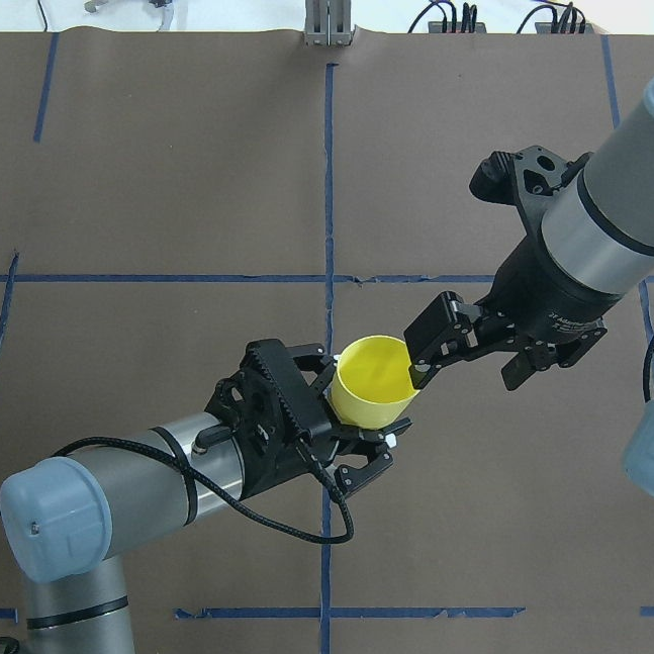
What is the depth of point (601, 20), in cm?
116.4
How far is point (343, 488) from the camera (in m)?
0.562
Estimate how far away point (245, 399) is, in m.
0.502
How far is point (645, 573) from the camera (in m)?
0.772
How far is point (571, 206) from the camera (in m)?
0.426
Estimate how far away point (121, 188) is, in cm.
94.0
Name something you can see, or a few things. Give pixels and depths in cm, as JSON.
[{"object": "aluminium frame post", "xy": [327, 22], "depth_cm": 99.1}]
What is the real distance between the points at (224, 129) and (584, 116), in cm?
50.2
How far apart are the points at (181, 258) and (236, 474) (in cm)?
46.5
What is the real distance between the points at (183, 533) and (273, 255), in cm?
36.0
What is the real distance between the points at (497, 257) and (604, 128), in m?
0.262
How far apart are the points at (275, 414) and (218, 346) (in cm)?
40.1
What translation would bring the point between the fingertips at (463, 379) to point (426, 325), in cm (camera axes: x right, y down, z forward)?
-4.1, -4.1, -8.3
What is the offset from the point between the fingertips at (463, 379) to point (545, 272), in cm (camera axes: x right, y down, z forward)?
2.8, -7.2, -14.8
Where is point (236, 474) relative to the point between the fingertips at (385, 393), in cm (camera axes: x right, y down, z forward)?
-11.6, 5.3, -13.9
